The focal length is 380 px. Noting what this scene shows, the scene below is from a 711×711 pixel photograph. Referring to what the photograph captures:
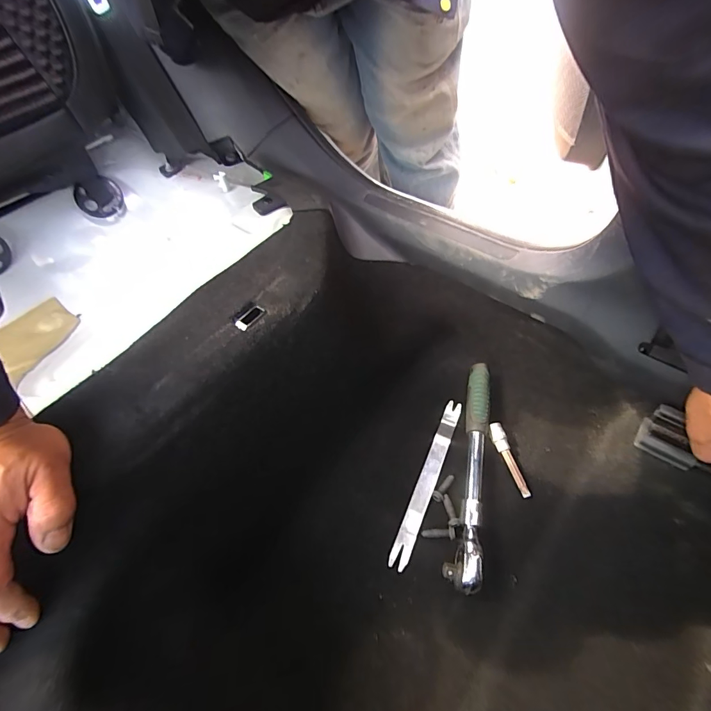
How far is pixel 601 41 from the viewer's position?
0.655 feet

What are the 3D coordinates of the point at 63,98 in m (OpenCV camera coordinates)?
(-0.407, -0.358, 0.529)

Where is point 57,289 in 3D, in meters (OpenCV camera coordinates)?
(-0.466, -0.103, 0.593)

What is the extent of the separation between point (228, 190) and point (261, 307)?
1.122ft

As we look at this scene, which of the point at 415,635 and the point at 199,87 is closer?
the point at 415,635

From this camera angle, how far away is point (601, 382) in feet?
1.688

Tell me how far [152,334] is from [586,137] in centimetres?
60.6

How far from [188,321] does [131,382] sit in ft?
0.268

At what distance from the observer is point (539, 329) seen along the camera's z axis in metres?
0.533

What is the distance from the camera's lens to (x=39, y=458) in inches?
11.29

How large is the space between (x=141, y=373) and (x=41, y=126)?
43.0 cm

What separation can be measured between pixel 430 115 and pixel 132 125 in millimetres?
516

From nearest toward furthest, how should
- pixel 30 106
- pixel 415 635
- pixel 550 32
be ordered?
pixel 415 635 → pixel 30 106 → pixel 550 32

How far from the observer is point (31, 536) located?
0.901 feet

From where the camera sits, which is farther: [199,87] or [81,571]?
[199,87]

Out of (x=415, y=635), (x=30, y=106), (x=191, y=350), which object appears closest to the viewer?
(x=191, y=350)

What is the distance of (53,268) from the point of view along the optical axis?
59.9cm

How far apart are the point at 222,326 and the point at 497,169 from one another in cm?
128.2

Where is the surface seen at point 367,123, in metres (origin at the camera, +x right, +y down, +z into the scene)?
(0.024, -0.439, 0.717)

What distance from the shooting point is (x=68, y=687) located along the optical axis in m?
0.269

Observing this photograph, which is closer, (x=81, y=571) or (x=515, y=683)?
(x=81, y=571)

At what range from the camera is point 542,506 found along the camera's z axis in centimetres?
47.9

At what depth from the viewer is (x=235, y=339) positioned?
1.267 feet
